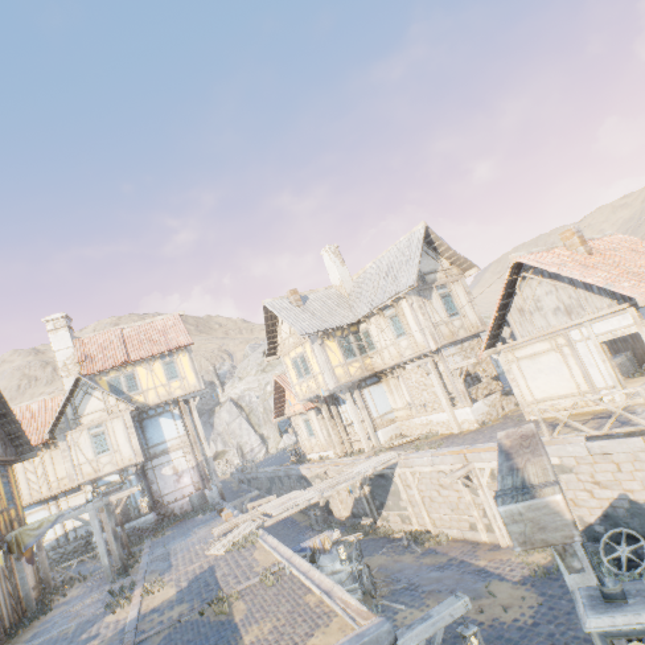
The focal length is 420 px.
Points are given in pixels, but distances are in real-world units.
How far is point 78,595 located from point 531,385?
1923 cm

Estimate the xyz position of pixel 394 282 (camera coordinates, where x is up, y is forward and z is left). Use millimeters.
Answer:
(1933, 21557, -3490)

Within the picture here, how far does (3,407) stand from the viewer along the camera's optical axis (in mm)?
16697

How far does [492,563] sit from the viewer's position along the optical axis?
14148 millimetres

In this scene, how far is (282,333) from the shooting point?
81.6 feet

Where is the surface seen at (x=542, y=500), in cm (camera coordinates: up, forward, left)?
(-74, 179, -90)

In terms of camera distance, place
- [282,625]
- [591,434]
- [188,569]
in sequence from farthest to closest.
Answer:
[188,569]
[591,434]
[282,625]

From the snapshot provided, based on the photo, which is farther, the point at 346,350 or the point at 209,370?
the point at 209,370

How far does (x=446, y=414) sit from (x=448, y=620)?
1436cm

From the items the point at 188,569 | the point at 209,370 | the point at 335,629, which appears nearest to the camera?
the point at 335,629

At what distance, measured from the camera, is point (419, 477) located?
1808 centimetres

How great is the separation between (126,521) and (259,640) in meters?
18.9

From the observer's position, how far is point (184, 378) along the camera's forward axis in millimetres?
26376

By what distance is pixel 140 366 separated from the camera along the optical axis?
1011 inches

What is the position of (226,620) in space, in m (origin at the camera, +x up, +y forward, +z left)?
(-6.48, 8.78, 2.10)

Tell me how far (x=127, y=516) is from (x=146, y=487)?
6.28 ft

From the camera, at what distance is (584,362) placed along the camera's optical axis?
1550 cm

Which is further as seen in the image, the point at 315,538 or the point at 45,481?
the point at 45,481

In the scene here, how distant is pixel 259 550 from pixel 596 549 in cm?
985

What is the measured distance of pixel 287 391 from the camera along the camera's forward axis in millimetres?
29673

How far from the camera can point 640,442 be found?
11222 mm

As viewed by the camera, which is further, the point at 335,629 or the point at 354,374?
the point at 354,374

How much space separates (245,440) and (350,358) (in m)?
42.3
